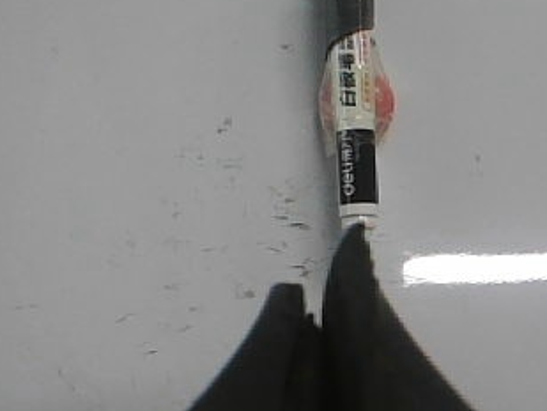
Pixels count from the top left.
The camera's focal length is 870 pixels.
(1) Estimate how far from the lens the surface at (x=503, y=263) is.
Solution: Approximately 13.1 inches.
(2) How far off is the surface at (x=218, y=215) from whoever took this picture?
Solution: Approximately 13.6 inches.
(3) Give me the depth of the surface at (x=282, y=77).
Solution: Approximately 13.8 inches.
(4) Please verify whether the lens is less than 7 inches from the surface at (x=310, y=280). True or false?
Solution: False.
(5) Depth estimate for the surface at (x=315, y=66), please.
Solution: Approximately 13.8 inches.
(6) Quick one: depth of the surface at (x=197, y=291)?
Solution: Approximately 13.4 inches.
